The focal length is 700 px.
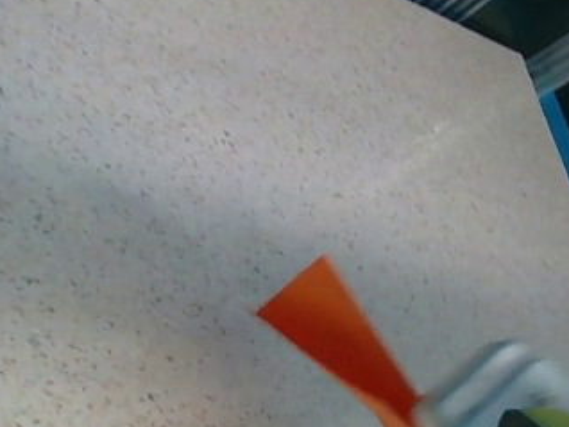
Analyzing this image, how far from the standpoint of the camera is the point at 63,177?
40.3 cm

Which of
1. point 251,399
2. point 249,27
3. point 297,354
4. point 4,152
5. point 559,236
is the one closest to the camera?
point 4,152

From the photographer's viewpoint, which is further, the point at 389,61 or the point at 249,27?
the point at 389,61

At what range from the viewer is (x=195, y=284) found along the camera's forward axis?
43.5 centimetres

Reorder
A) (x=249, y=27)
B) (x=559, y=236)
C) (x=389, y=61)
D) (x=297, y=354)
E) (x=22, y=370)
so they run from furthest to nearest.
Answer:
1. (x=559, y=236)
2. (x=389, y=61)
3. (x=249, y=27)
4. (x=297, y=354)
5. (x=22, y=370)

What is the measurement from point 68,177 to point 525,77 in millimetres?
676

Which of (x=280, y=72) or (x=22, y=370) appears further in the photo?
(x=280, y=72)

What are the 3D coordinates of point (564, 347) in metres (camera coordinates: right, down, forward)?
(0.256, 0.123, 0.684)

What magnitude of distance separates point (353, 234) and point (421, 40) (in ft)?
1.03

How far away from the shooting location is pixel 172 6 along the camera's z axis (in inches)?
21.04

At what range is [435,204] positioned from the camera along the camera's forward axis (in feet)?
2.13

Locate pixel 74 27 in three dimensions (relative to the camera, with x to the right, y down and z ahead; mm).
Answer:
(-144, -127, 459)

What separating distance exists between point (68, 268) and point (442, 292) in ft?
1.09

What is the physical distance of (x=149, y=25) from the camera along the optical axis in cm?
50.8

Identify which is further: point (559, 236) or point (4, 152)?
point (559, 236)

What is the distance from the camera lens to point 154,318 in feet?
1.33

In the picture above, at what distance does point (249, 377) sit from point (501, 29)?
0.64 meters

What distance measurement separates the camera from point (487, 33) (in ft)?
2.96

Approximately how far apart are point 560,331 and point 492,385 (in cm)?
49.8

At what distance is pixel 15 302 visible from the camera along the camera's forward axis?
0.35 m

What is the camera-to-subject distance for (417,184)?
0.65 m

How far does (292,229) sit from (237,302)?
8.6cm

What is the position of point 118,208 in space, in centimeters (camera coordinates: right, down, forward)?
(-10.2, -0.3, 42.1)
